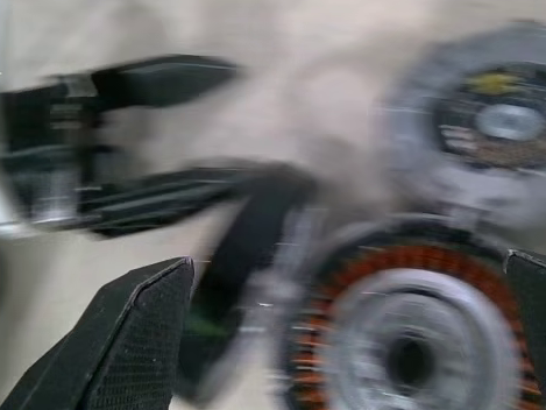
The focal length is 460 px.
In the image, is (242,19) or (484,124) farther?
(242,19)

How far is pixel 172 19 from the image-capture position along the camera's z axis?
0.287m

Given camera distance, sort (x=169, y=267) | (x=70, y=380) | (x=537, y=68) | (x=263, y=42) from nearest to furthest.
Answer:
(x=70, y=380)
(x=169, y=267)
(x=537, y=68)
(x=263, y=42)

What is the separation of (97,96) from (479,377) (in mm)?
219

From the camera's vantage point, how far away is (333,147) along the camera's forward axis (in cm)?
20.8

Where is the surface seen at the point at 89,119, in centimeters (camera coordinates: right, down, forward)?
(-9.0, -4.2, 23.4)

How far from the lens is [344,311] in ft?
0.523

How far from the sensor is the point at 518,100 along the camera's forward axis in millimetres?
149

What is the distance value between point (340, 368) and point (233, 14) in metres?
0.205

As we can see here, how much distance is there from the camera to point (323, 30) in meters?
0.238

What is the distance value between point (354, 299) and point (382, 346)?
0.018m

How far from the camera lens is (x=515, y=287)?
0.093m

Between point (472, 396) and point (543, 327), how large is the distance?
65mm

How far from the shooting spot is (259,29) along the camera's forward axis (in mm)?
257

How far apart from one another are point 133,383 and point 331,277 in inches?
4.03

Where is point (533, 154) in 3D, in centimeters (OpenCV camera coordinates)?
(8.3, -1.6, 14.1)

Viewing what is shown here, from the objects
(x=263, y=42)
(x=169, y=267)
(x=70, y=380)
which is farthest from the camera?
(x=263, y=42)

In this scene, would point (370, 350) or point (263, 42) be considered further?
point (263, 42)

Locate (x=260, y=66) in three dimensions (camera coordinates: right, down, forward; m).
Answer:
(-0.006, -0.073, 0.248)

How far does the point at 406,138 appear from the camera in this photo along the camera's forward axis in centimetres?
16.7

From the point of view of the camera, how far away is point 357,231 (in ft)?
0.537

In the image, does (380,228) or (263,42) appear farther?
(263,42)
